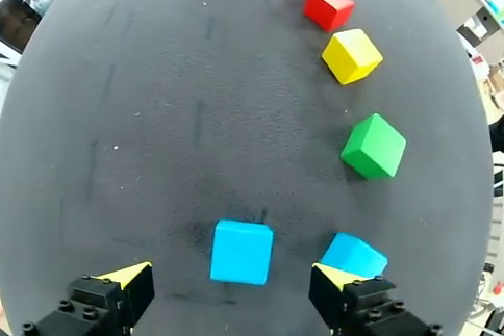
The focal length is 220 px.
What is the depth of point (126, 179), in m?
0.148
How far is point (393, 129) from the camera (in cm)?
11.0
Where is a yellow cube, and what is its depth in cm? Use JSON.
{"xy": [351, 56], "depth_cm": 11.4}
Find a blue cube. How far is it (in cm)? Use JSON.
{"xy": [243, 243], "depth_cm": 11.4}
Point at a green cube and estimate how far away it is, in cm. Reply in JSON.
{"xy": [374, 148], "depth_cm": 11.1}
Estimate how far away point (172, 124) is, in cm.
14.8
